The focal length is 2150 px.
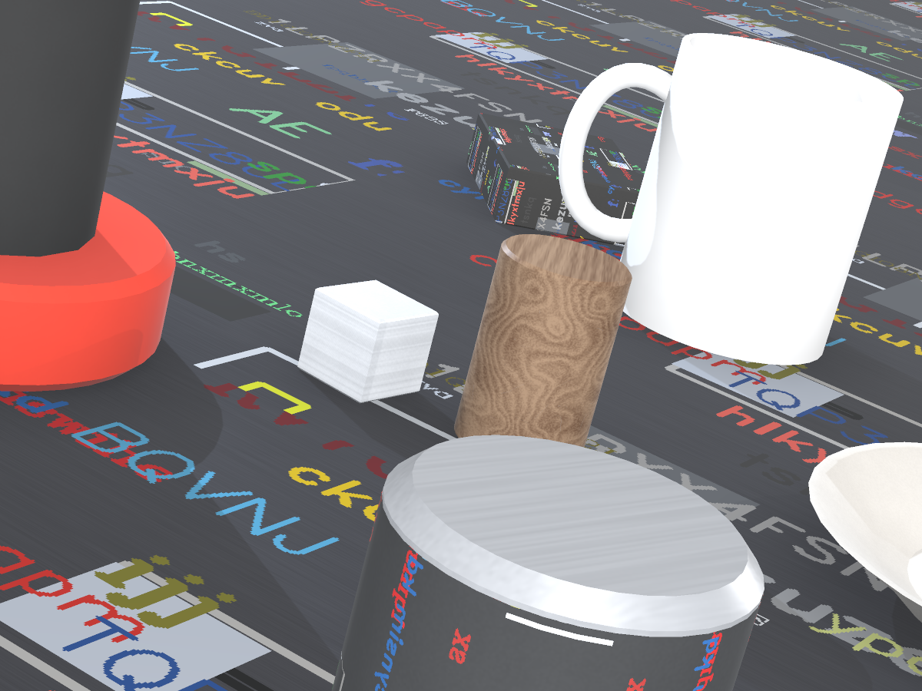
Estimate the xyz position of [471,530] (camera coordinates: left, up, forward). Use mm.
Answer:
(-2, -29, 343)

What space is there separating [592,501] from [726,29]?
1246mm

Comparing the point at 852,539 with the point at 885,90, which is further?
the point at 885,90

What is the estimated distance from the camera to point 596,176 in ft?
3.18

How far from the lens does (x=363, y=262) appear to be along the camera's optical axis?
858 mm

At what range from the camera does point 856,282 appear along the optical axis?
3.303 ft

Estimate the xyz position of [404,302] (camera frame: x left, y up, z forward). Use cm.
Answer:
(1.9, 1.5, 72.9)

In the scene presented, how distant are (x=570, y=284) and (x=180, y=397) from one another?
0.423 feet

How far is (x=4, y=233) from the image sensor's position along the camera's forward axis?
0.66 m

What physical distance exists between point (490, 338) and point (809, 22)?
42.11 inches

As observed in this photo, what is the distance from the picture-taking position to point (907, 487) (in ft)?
2.38

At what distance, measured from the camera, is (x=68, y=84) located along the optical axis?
651mm

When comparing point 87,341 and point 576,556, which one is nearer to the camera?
point 576,556

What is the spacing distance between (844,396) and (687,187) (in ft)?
0.34

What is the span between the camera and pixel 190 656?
1.745ft

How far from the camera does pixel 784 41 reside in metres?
1.58

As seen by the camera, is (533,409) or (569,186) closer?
(533,409)
